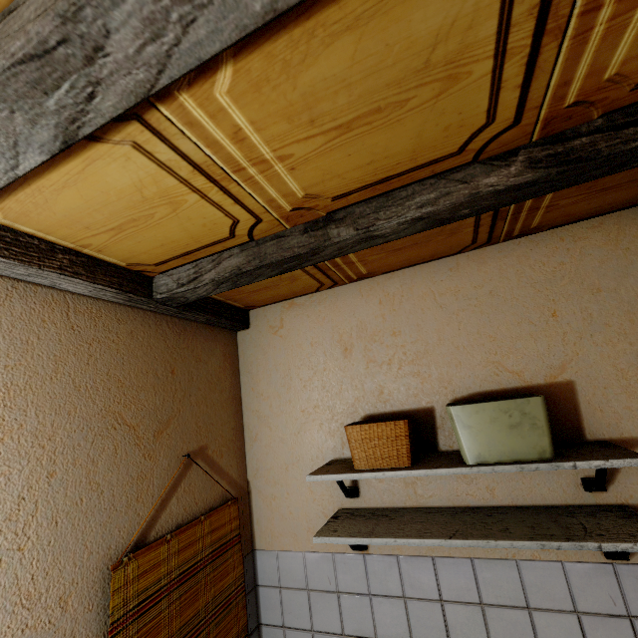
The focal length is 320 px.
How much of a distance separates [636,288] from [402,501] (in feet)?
4.84

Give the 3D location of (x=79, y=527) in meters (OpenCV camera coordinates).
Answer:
(-0.84, 0.73, 1.11)

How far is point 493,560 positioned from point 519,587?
0.42ft

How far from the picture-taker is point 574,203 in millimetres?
1374

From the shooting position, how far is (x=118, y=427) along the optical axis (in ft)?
4.31

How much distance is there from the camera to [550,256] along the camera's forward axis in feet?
5.17

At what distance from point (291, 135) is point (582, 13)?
25.1 inches

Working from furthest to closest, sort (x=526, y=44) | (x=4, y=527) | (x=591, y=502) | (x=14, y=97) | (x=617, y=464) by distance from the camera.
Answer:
1. (x=591, y=502)
2. (x=617, y=464)
3. (x=4, y=527)
4. (x=526, y=44)
5. (x=14, y=97)

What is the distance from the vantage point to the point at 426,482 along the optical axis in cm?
161

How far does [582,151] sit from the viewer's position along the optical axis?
91 cm

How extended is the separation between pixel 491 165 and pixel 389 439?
3.73 ft

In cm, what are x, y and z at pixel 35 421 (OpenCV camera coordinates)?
(-95, 34, 106)

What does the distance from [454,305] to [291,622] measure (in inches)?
76.0

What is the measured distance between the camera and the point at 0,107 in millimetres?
546

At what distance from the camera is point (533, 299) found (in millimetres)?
1570

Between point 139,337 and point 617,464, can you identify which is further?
point 139,337

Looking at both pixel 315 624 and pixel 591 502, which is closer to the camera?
pixel 591 502

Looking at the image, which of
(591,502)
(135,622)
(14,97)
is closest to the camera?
(14,97)

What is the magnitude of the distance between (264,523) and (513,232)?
211 centimetres

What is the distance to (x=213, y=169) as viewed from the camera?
90 centimetres

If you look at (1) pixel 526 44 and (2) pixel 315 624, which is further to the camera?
(2) pixel 315 624

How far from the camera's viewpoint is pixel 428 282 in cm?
178

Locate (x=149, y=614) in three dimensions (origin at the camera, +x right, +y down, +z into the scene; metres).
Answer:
(-0.66, 1.15, 1.24)
